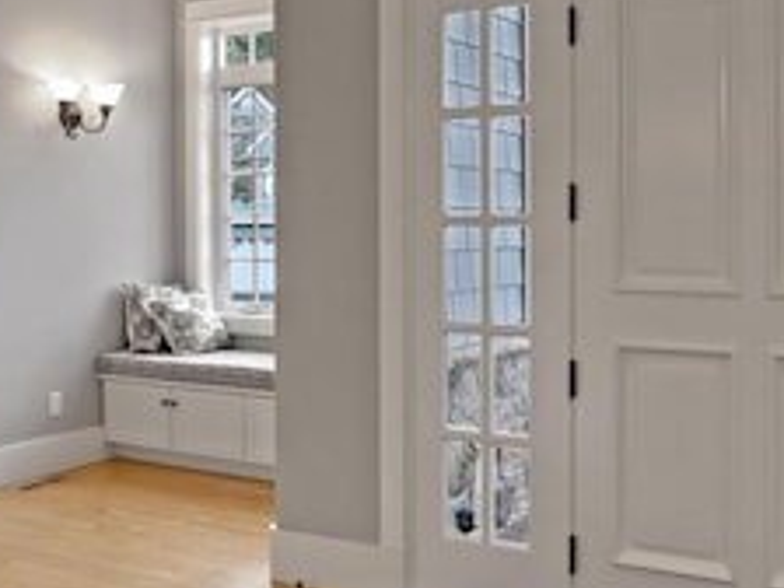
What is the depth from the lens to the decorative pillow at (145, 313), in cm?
564.5
